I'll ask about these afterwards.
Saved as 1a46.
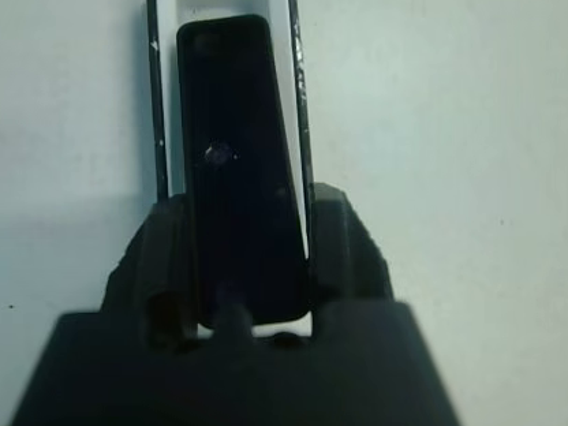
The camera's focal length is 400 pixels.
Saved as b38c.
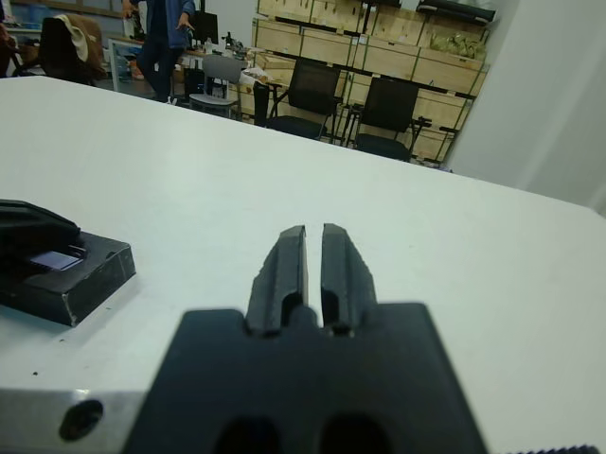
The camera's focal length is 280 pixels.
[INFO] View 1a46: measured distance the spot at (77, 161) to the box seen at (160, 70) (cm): 4.5
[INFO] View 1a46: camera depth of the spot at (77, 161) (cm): 14.0
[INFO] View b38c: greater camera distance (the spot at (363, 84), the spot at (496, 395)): spot at (363, 84)
